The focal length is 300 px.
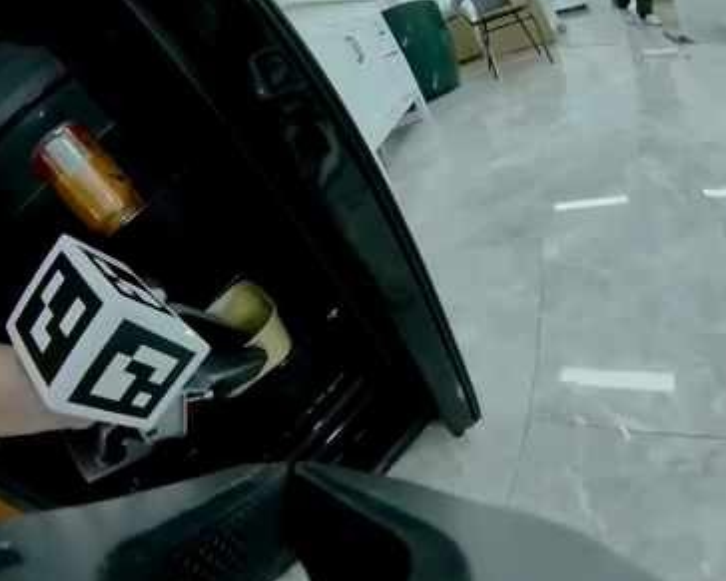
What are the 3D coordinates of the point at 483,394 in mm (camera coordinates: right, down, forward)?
(197, 160, 467)

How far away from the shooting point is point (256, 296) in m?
0.367

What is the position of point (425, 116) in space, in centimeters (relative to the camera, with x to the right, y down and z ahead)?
(41.2, -104.1, 174.9)

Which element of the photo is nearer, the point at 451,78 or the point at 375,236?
the point at 375,236

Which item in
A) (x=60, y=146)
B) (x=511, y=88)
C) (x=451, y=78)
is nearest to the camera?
(x=60, y=146)

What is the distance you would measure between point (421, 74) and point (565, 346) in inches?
85.13

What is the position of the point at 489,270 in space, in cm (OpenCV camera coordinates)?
(27.5, -4.5, 65.9)

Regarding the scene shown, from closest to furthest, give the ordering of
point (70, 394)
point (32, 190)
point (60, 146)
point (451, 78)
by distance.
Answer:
point (70, 394)
point (60, 146)
point (32, 190)
point (451, 78)

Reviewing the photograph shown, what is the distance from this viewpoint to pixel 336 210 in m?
0.213

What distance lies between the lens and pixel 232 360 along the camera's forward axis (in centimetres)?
23.2

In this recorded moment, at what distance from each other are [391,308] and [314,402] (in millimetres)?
187

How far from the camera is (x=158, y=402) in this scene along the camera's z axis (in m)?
0.141

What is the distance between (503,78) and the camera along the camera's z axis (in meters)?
1.785

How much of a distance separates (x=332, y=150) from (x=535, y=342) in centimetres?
46.7

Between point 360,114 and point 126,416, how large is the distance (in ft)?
3.968

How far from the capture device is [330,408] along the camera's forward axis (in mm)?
379

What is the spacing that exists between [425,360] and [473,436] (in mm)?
206

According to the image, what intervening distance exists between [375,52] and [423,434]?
1.554 metres

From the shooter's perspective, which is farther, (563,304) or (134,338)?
(563,304)

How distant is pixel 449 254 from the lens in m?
0.757

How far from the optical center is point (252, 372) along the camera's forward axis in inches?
9.93

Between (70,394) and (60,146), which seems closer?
(70,394)

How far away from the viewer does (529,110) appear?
47.93 inches
